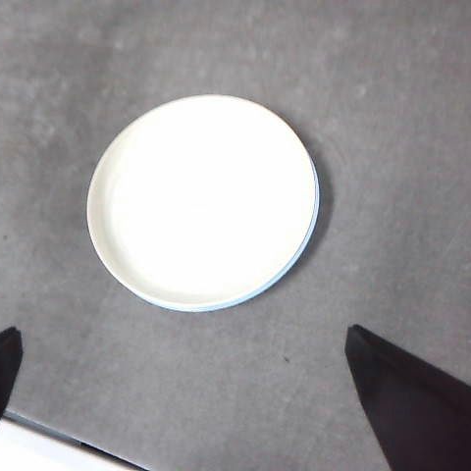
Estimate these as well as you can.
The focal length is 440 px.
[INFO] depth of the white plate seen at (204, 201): 41.6 cm.
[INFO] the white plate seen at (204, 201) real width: 20.4 cm.
